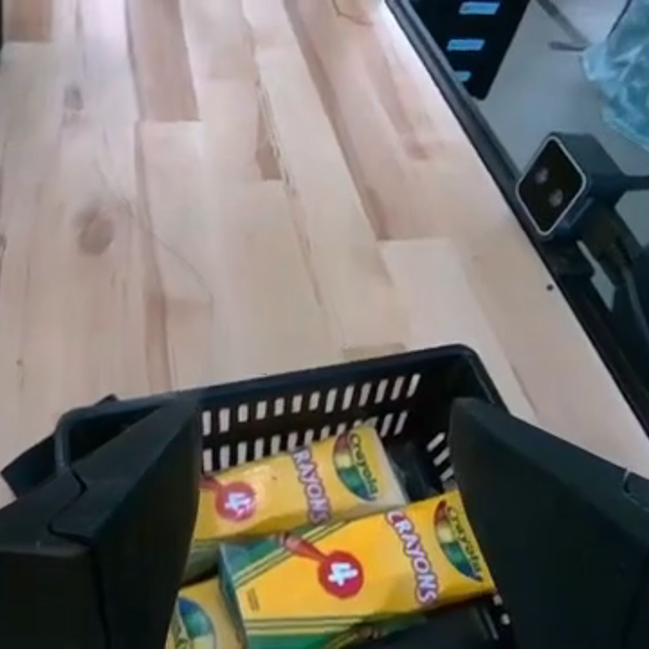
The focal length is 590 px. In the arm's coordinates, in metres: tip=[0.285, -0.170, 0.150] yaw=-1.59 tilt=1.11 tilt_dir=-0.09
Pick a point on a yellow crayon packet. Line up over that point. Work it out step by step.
Yellow crayon packet: pixel (336, 579)
Going straight down, the gripper lands at: (256, 602)
Error right in the image ≈ 0.025 m
Error up in the image ≈ 0.008 m
Image right, in the arm's axes = (cos(yaw), sin(yaw)) = (cos(-1.59), sin(-1.59)) = (-0.019, -1.000)
Image up, in the arm's axes = (-sin(yaw), cos(yaw)) = (1.000, -0.019)
Move = error right · image right + error up · image up = 0.025 · (-0.019, -1.000) + 0.008 · (1.000, -0.019) = (0.008, -0.025) m
Goal = tip + move = (0.285, -0.170) + (0.008, -0.025) = (0.293, -0.195) m
Length of the move = √(0.008² + (-0.025)²) = 0.026 m
Lined up already (within 0.02 m)? 0.026 ≥ 0.02, so no
